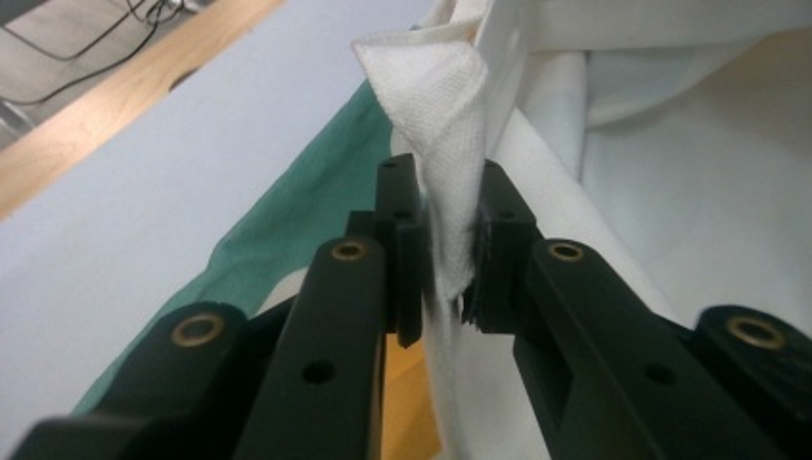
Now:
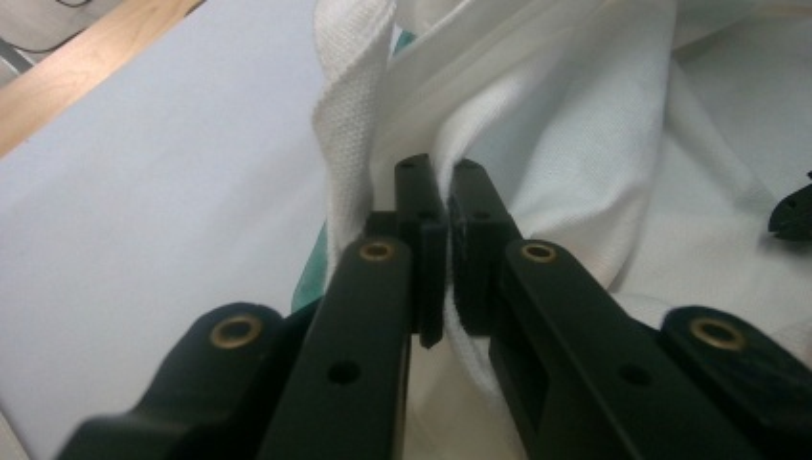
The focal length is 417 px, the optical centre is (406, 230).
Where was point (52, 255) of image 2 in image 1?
[32, 331]
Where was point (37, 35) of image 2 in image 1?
[26, 87]
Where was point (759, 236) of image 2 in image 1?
moved
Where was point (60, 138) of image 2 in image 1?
[45, 212]
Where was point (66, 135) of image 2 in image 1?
[50, 208]
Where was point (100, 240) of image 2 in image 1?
[81, 314]
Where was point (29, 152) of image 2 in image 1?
[14, 226]
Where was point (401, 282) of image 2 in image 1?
on the gripper
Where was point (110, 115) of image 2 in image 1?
[94, 188]
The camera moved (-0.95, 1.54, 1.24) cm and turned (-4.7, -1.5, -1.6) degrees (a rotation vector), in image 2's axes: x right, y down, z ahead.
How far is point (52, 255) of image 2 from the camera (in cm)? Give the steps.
In image 1: (32, 331)
Lens distortion: small
Without the rotation = (32, 331) rotated by (4.7, 1.5, 1.6) degrees = (55, 284)
Shift in y = 284 − 255 = 29 px
Pixels from centre = 284 − 230 = 54 px
Depth = (focal length × move down − pixels from centre × move ahead) / shift = (417 × 1.54 − 54 × 1.24) / 29 = (642.18 − 66.96) / 29 = 575.22 / 29 = 19.8 cm
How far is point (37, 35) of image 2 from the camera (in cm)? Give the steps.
In image 1: (26, 87)
Lens distortion: small
Without the rotation = (26, 87) rotated by (4.7, 1.5, 1.6) degrees = (38, 41)
Shift in y = 41 − 35 = 6 px, too small to triangulate
Estimated depth ≈ 138.1 cm
